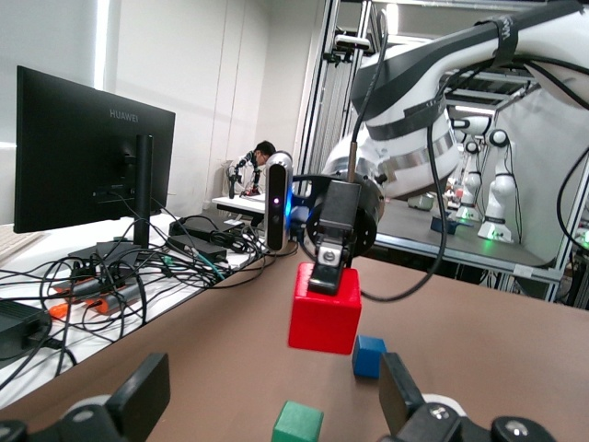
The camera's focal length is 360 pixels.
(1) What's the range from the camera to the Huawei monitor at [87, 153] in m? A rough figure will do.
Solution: 0.84
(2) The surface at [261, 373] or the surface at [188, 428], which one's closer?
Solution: surface at [188, 428]
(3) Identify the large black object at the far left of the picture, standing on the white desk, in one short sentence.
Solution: It is a computer monitor seen from behind.
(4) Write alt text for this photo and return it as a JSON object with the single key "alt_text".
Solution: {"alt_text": "A white robot arm holds a red block above a brown table with blue and green blocks, beside a desk covered in tangled cables."}
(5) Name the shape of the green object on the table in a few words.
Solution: A cube-like block
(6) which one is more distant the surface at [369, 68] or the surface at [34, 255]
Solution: surface at [34, 255]
